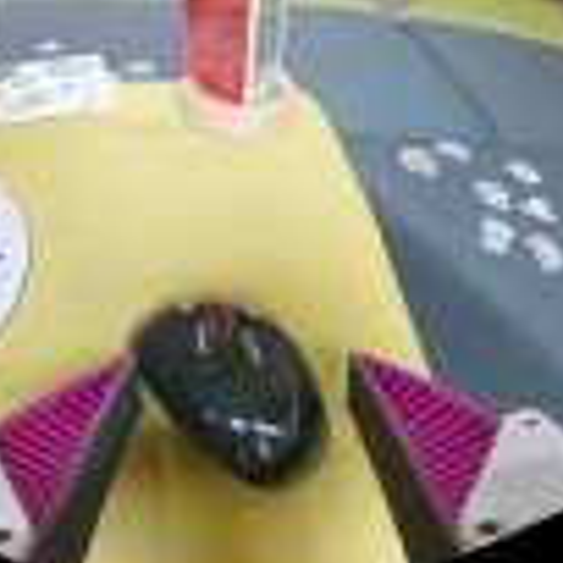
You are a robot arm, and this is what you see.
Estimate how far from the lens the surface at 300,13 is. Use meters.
~0.77 meters
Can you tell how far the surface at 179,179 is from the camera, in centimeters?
~32 centimeters
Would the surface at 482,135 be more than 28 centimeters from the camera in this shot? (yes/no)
yes
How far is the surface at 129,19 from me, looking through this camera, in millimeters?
~651 millimeters
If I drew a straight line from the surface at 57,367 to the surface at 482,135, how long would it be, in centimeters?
~52 centimeters
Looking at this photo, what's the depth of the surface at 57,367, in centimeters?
~21 centimeters
